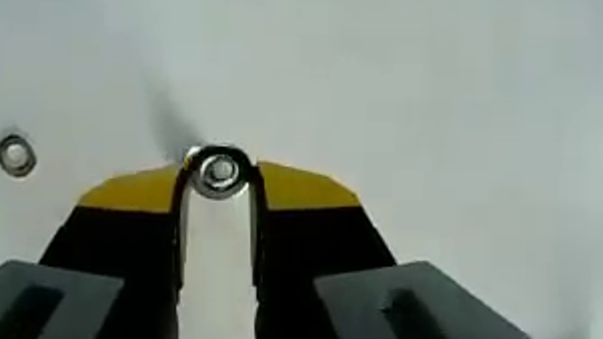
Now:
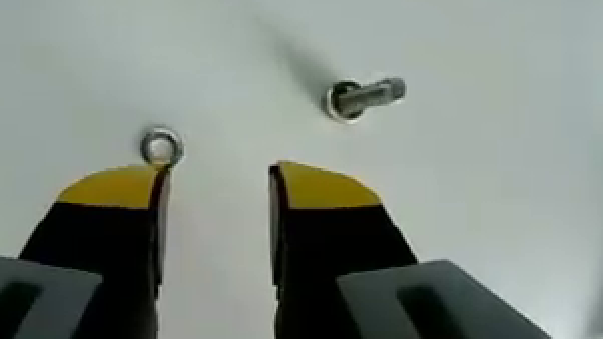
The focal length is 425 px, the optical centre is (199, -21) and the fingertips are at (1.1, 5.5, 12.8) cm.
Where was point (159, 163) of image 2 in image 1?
[12, 165]
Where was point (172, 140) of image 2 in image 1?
[27, 145]
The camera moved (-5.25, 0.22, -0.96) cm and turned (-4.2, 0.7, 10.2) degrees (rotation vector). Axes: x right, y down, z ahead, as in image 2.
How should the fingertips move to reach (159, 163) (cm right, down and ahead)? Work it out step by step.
Same point in image 1: (12, 165)
Lens distortion: too large to triangulate
Depth by eye ≈ 17.7 cm
Right of the camera ≈ -1.8 cm
Down from the camera ≈ 8.3 cm
Offset = (right, down, depth) - fingertips = (-1.8, 8.3, 17.7) - (1.1, 5.5, 12.8) = (-2.9, 2.8, 4.9) cm
If I closed now, would that point be between the fingertips? no
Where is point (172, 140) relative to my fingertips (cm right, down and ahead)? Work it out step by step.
Same point in image 1: (27, 145)
Lens distortion: too large to triangulate
Depth by eye ≈ 18.2 cm
Right of the camera ≈ -1.3 cm
Down from the camera ≈ 7.3 cm
Offset = (right, down, depth) - fingertips = (-1.3, 7.3, 18.2) - (1.1, 5.5, 12.8) = (-2.4, 1.8, 5.4) cm
If I closed now, would that point be between the fingertips? no
